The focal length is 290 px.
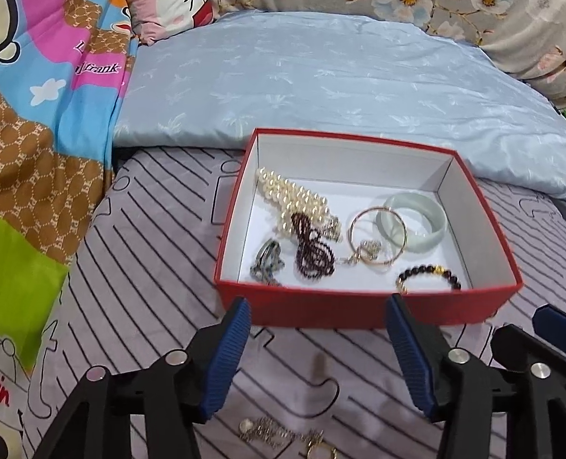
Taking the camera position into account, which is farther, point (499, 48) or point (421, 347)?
point (499, 48)

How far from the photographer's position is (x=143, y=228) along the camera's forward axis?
0.920 ft

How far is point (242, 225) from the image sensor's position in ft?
0.861

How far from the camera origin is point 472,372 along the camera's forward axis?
0.061 metres

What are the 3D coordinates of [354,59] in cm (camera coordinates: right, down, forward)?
(14.9, -37.7, 55.9)

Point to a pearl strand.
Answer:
(292, 199)

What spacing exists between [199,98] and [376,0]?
0.835 meters

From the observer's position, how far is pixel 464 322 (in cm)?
21.3

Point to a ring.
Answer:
(309, 456)

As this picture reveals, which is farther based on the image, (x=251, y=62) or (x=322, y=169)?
(x=251, y=62)

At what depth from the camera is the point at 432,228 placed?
0.950 ft

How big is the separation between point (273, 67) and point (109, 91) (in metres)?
0.295

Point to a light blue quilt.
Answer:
[340,90]

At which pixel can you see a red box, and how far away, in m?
(364, 307), 0.184 m

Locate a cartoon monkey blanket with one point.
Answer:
(6,128)

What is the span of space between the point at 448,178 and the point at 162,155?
1.190 ft

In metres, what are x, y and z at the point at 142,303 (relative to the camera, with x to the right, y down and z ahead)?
(-0.121, 0.063, 0.226)

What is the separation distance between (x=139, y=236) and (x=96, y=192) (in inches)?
5.01

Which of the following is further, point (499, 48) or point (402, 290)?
point (499, 48)

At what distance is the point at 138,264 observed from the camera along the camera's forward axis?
0.251 metres

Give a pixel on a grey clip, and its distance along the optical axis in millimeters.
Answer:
(267,264), 250 millimeters

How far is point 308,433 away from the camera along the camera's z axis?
168mm

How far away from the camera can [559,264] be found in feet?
0.826
